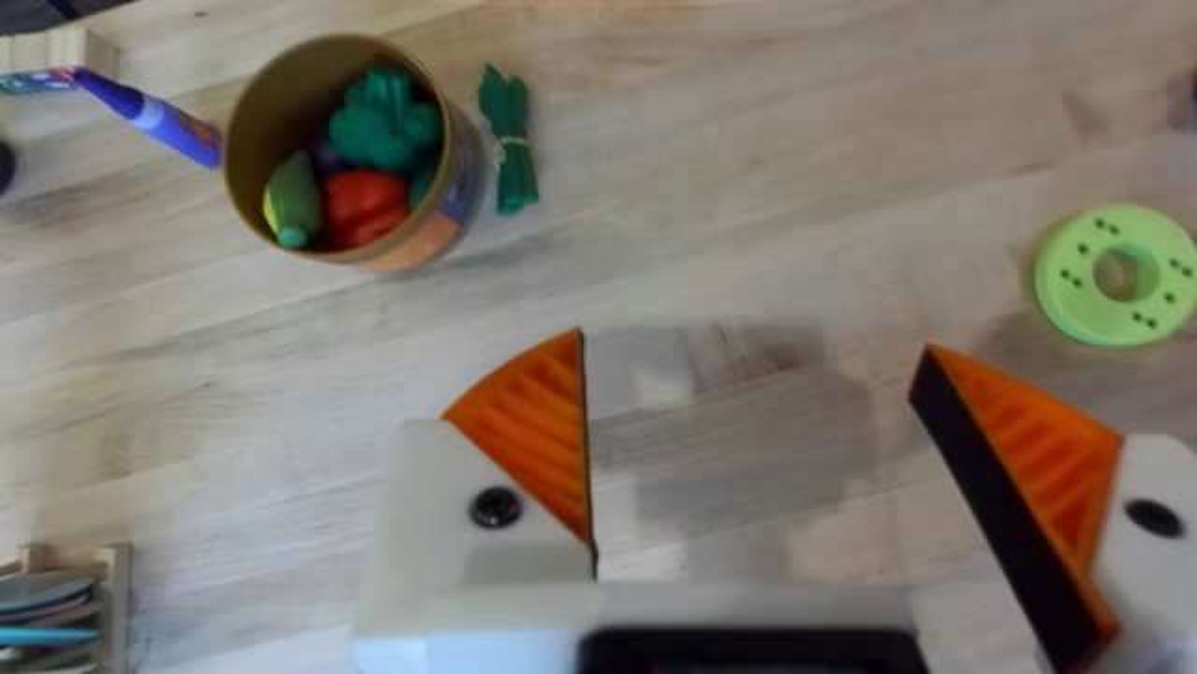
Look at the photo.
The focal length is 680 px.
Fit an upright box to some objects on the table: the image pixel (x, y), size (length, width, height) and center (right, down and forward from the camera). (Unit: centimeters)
brown cylindrical container: [294, 96]; [13.9, 13.0, 9.4]; [-14.6, -10.7, 44.3] cm
green toy vegetable bundle: [505, 103]; [9.9, 3.2, 2.2]; [-6.1, -13.5, 47.3] cm

